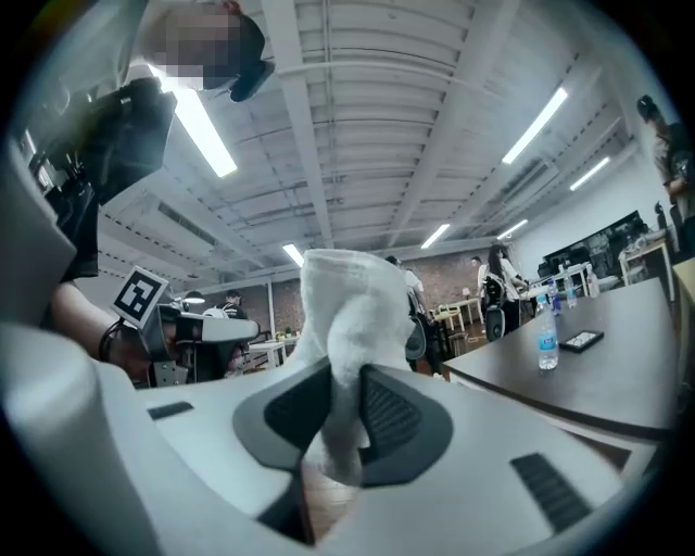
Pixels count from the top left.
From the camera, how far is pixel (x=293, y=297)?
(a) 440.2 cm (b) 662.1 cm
a
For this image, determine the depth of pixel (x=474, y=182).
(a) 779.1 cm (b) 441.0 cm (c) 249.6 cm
c
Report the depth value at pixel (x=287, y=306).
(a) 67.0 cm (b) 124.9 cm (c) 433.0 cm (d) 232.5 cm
c
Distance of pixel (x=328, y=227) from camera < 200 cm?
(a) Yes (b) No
b
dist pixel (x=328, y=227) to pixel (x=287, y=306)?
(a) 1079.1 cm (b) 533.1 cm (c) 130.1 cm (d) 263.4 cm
d
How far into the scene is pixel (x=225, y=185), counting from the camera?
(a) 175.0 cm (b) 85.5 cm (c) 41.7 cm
a
